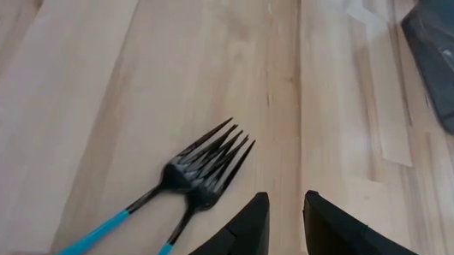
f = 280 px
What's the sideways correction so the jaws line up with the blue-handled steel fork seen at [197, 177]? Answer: Left 51 mm.
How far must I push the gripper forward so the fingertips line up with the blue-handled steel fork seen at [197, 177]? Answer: ~57 mm.
